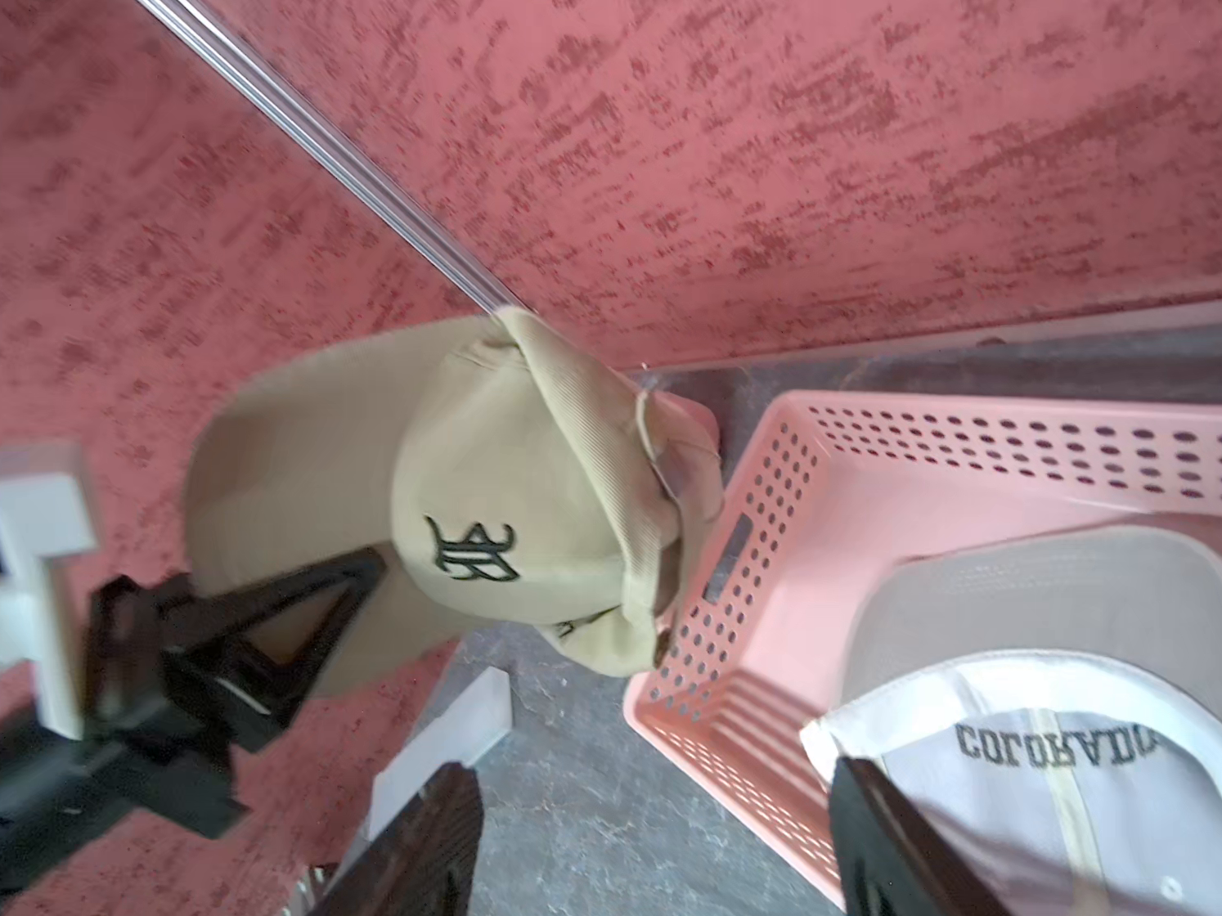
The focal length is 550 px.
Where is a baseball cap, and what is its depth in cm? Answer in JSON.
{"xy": [457, 444], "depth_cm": 25.4}
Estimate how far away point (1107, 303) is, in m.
0.393
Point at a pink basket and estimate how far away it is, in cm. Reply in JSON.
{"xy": [872, 482], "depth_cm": 42.8}
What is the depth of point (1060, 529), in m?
0.327
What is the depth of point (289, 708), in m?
0.242
